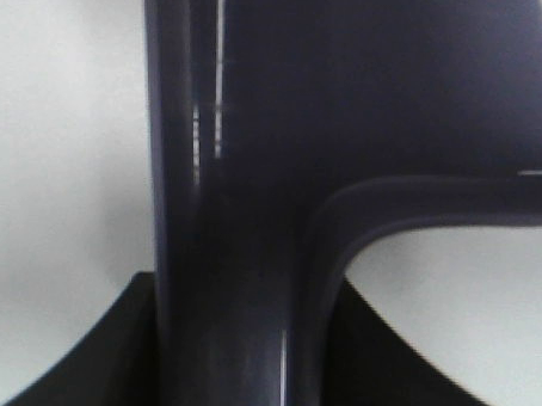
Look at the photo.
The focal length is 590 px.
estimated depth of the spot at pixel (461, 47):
13.3 cm
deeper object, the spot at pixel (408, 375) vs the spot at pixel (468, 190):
the spot at pixel (468, 190)
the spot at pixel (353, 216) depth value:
14.2 cm
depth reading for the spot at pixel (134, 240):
14.4 cm
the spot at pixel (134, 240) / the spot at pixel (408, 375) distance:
8.1 cm
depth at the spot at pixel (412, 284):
15.3 cm
